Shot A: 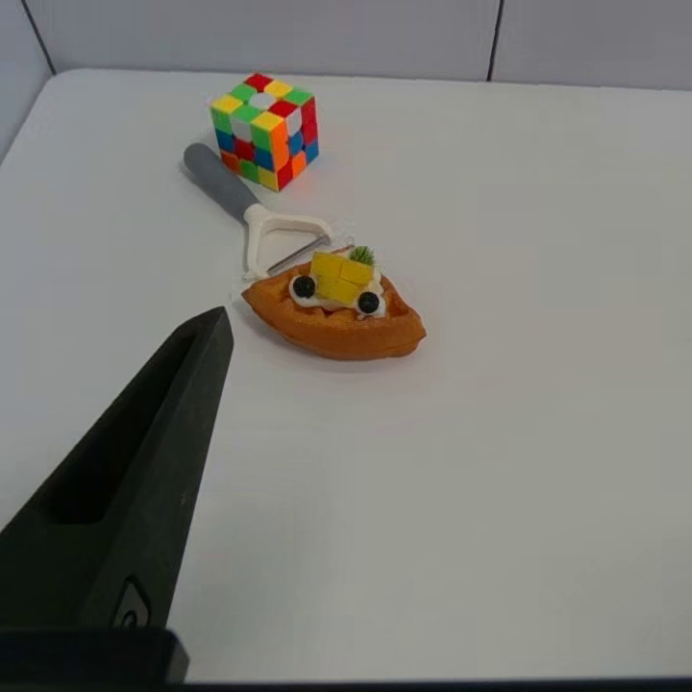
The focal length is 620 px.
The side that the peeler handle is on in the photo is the left.
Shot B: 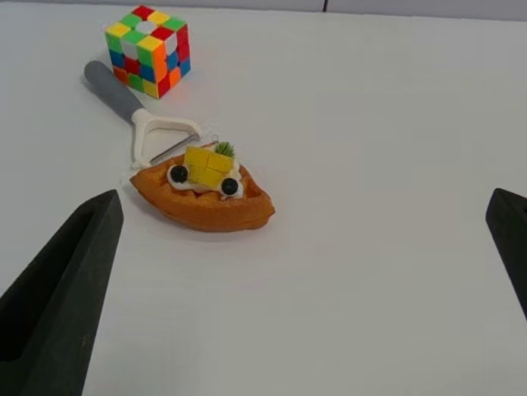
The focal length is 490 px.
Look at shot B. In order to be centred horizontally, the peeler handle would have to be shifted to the right.
